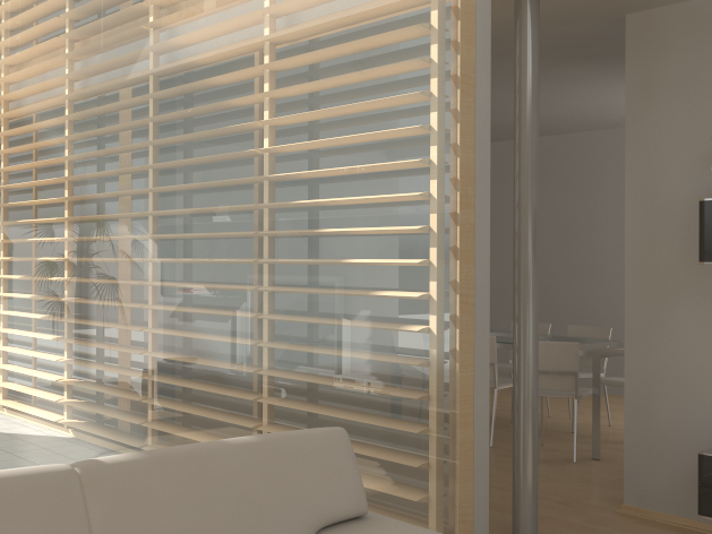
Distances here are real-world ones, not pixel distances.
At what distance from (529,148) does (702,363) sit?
143cm

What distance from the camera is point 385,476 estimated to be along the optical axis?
4.28 meters

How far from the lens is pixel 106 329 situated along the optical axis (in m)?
3.50

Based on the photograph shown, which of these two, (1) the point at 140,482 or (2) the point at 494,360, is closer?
(1) the point at 140,482

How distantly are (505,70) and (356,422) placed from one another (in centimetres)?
366

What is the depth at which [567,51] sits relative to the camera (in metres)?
6.35

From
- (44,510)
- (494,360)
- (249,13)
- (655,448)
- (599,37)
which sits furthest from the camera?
(494,360)

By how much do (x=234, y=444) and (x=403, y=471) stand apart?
1589 mm

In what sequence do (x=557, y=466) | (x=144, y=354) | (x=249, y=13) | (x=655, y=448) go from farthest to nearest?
(x=557, y=466)
(x=655, y=448)
(x=249, y=13)
(x=144, y=354)

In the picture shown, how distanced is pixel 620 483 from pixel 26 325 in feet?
13.1

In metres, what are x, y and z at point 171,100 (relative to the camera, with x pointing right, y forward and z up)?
(-0.66, 3.64, 0.60)

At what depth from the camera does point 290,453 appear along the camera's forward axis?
297 centimetres

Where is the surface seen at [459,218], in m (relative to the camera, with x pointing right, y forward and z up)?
(0.47, 4.53, 0.22)

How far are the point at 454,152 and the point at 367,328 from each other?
3.03 feet

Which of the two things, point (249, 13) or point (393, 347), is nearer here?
point (249, 13)

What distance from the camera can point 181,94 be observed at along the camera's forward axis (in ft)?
12.0

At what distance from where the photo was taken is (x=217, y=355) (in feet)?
12.4

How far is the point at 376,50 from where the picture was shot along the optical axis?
4221mm

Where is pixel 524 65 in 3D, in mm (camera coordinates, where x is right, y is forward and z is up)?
(805, 4747, 964)

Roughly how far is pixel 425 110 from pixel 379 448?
4.85ft

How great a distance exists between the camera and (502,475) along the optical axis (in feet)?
20.7

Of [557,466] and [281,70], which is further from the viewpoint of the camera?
[557,466]

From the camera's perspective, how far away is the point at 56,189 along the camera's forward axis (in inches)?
133
